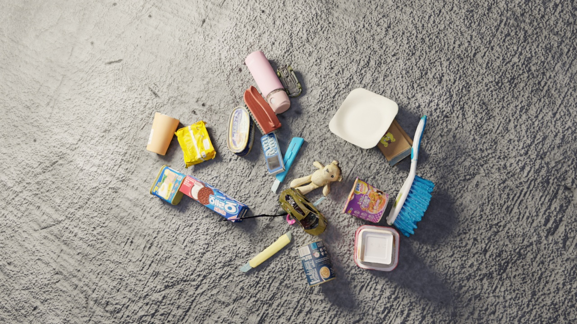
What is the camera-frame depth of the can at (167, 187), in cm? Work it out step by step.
Edge pixels: (177, 171), (163, 199)
True size across the line of sight: about 9.8 cm
Size in the image = sqrt((177 - 163)^2 + (199 - 171)^2) = 31 px
Focal length: about 410 px
Depth = focal length * true size / size in the image = 410 * 9.8 / 31 = 129.6 cm
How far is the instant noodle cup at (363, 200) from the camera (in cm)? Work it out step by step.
Edge pixels: (349, 194), (385, 209)
True size across the line of sight: about 10.5 cm
Size in the image = sqrt((385 - 349)^2 + (209 - 194)^2) = 39 px
Depth = focal length * true size / size in the image = 410 * 10.5 / 39 = 110.4 cm
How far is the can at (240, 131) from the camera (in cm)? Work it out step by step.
Edge pixels: (243, 106), (238, 156)
True size across the line of sight: about 15.1 cm
Size in the image = sqrt((243 - 238)^2 + (156 - 106)^2) = 50 px
Depth = focal length * true size / size in the image = 410 * 15.1 / 50 = 123.8 cm
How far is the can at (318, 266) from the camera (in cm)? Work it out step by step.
Edge pixels: (310, 243), (323, 283)
True size across the line of sight: about 11.3 cm
Size in the image = sqrt((323 - 310)^2 + (283 - 243)^2) = 42 px
Depth = focal length * true size / size in the image = 410 * 11.3 / 42 = 110.3 cm
